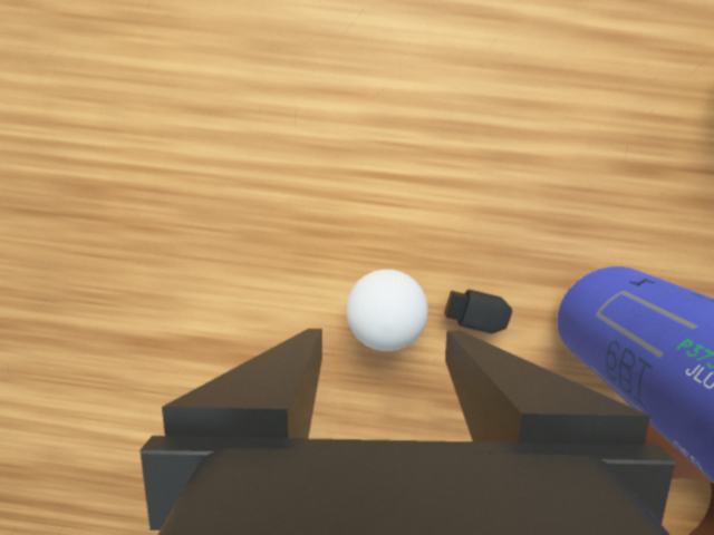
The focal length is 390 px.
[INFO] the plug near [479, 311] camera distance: 0.197 m
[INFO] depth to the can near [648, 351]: 0.139 m
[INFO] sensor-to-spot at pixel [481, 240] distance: 0.201 m
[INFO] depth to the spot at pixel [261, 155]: 0.196 m
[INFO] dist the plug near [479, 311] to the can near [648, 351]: 0.072 m
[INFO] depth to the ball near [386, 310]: 0.172 m
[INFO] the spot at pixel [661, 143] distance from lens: 0.186 m
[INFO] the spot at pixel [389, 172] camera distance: 0.195 m
